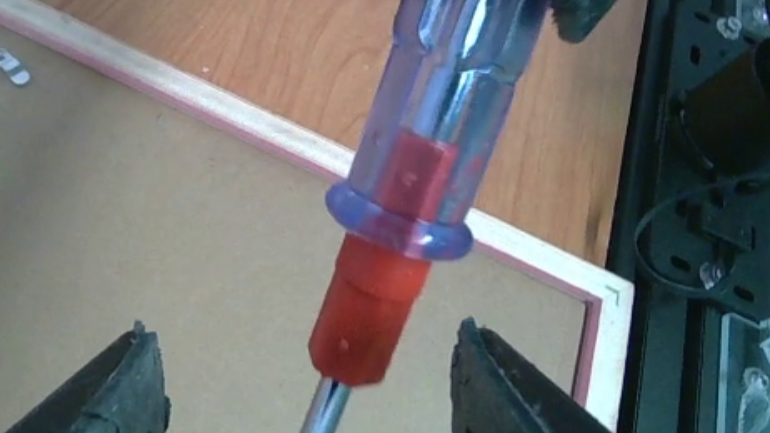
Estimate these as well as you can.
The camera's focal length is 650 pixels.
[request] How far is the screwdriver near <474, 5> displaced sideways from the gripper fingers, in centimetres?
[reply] right: 2.2
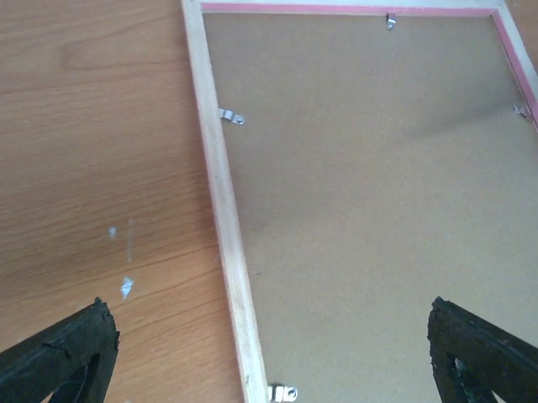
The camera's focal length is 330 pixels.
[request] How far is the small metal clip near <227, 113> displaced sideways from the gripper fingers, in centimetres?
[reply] left: 3.4
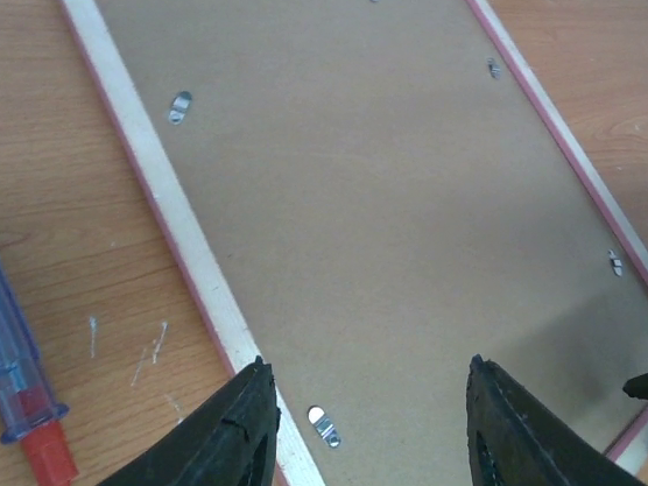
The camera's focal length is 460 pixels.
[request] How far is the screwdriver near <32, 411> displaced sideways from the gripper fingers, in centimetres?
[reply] left: 13.8
